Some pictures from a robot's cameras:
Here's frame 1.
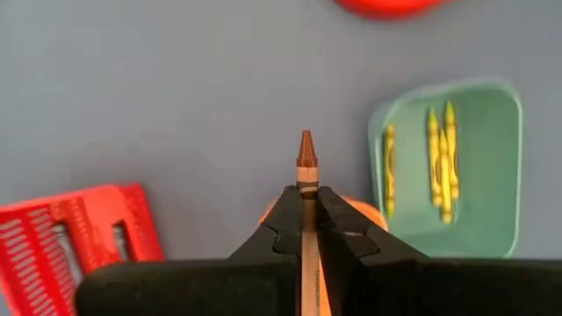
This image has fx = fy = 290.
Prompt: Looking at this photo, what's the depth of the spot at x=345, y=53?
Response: 9.8 inches

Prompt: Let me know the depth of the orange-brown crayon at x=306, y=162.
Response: 4.1 inches

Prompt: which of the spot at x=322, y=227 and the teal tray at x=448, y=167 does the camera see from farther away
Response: the teal tray at x=448, y=167

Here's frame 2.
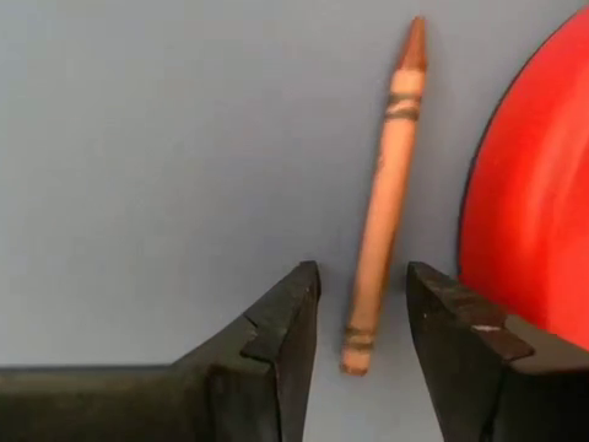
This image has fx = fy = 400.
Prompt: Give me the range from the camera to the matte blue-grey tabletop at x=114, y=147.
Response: 4.0 inches

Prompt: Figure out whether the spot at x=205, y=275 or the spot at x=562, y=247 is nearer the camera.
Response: the spot at x=562, y=247

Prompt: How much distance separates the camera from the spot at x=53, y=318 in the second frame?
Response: 4.3 inches

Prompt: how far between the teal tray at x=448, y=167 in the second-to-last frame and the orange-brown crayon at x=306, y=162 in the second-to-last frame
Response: 8.6 inches

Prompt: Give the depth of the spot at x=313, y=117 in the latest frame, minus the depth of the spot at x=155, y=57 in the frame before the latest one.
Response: -5.6 inches

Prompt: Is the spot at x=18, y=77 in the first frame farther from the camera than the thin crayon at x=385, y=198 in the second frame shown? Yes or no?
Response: yes

